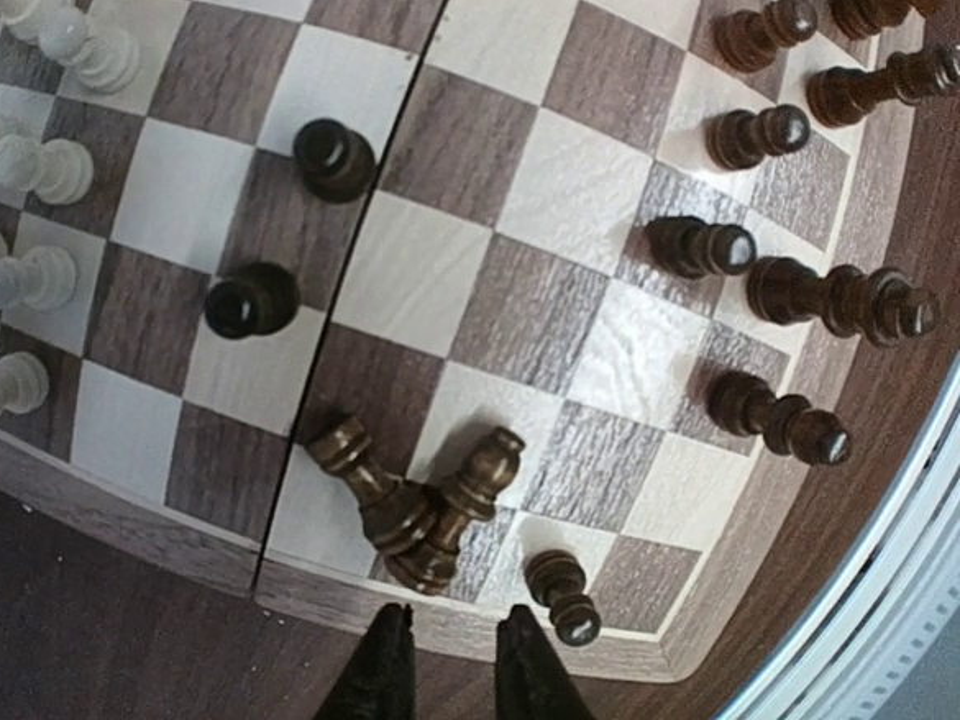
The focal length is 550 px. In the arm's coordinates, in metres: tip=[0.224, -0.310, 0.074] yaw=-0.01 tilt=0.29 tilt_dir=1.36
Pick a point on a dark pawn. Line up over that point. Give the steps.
Dark pawn: pixel (742, 404)
Going straight down, the gripper lands at: (449, 562)
Offset right in the image ≈ 0.071 m
Offset up in the image ≈ 0.035 m
Image right, in the arm's axes = (cos(yaw), sin(yaw)) = (cos(-0.01), sin(-0.01)) = (1.000, -0.010)
Image up, in the arm's axes = (-sin(yaw), cos(yaw)) = (0.010, 1.000)
Move = offset right * image right + offset up * image up = 0.071 * (1.000, -0.010) + 0.035 * (0.010, 1.000) = (0.071, 0.034) m
New position = tip + move = (0.224, -0.310) + (0.071, 0.034) = (0.295, -0.276) m
Length of the move = sqrt(0.071^2 + 0.034^2) = 0.079 m
Lined up already (within 0.02 m)? 0.079 >= 0.02, so no
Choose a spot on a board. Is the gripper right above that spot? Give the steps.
Board: pixel (530, 81)
Going straight down, the gripper lands at: (449, 562)
Offset right in the image ≈ 0.018 m
Offset up in the image ≈ 0.108 m
Image right, in the arm's axes = (cos(yaw), sin(yaw)) = (cos(-0.01), sin(-0.01)) = (1.000, -0.010)
Image up, in the arm's axes = (-sin(yaw), cos(yaw)) = (0.010, 1.000)
Move = offset right * image right + offset up * image up = 0.018 * (1.000, -0.010) + 0.108 * (0.010, 1.000) = (0.019, 0.108) m
New position = tip + move = (0.224, -0.310) + (0.019, 0.108) = (0.243, -0.202) m
Length of the move = sqrt(0.019^2 + 0.108^2) = 0.110 m
Lined up (within 0.02 m)? 0.110 >= 0.02, so no
